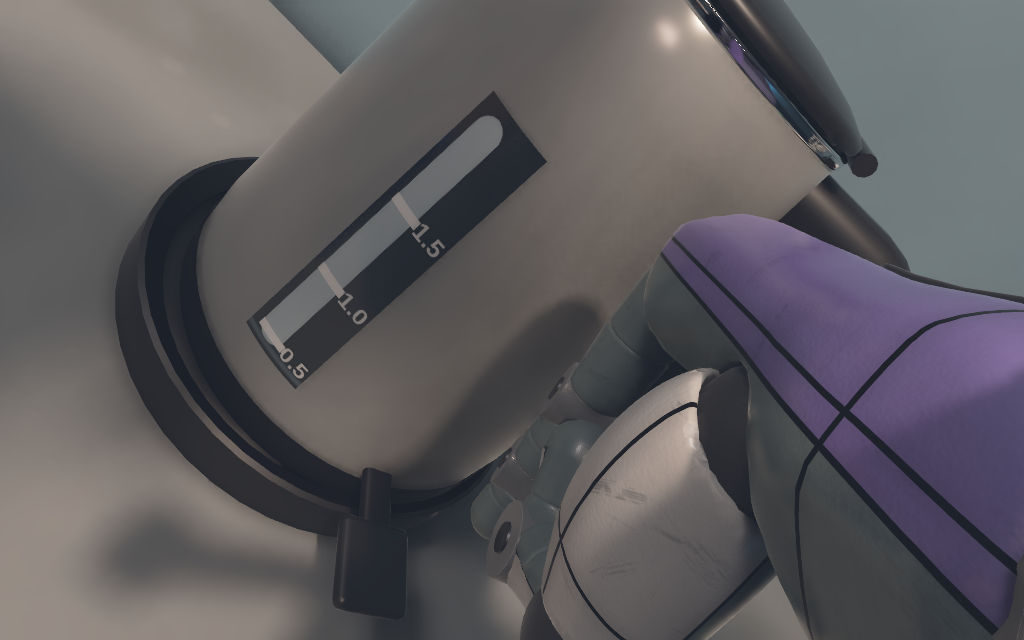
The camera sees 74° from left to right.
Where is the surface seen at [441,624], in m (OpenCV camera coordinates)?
(-0.028, 0.122, 0.272)

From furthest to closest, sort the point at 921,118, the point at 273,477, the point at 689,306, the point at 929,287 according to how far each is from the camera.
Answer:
the point at 921,118 → the point at 273,477 → the point at 689,306 → the point at 929,287

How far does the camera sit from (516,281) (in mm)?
190

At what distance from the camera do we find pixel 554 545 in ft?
0.337

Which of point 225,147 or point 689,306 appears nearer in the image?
point 689,306

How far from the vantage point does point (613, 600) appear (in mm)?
93

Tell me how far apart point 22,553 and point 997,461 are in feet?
0.740

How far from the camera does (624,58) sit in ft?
0.526

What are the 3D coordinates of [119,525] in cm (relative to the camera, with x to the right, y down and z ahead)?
(-12.1, 6.3, 20.8)

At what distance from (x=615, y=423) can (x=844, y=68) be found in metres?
0.381

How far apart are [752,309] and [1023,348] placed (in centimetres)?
3.4

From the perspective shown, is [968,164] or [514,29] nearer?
[514,29]

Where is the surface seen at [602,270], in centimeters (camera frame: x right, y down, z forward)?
(2.5, -1.4, 18.9)

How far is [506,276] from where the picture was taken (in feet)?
0.621

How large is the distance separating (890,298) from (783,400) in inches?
0.67

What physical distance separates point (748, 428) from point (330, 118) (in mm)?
172

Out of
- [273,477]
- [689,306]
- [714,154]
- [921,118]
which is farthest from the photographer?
[921,118]

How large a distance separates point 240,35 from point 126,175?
0.504 feet

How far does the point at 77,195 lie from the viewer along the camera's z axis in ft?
0.853

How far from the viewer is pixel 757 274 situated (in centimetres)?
9.8

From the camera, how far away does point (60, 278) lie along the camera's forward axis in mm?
237

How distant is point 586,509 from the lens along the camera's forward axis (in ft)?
0.314

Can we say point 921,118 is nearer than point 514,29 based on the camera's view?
No
